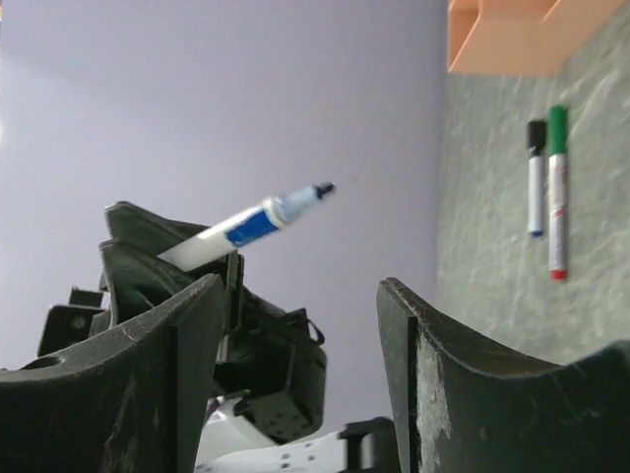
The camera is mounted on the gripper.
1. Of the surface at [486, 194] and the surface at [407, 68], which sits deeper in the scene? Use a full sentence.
Depth comparison of the surface at [486, 194] and the surface at [407, 68]: the farther is the surface at [407, 68].
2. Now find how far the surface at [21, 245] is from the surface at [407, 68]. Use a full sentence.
The Euclidean distance from the surface at [407, 68] to the surface at [21, 245] measures 80.0 cm.
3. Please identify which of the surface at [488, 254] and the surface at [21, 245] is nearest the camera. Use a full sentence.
When the surface at [488, 254] and the surface at [21, 245] are compared by distance to the camera, the closer is the surface at [488, 254].
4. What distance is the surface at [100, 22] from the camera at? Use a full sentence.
The camera is separated from the surface at [100, 22] by 84.0 cm.
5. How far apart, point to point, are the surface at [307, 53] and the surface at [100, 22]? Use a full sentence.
Going straight from the surface at [307, 53] to the surface at [100, 22] covers 41.8 cm.
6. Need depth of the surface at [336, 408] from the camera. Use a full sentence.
The distance from the camera to the surface at [336, 408] is 74.3 cm.
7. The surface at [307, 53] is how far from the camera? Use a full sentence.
The range from the camera to the surface at [307, 53] is 81.4 cm.
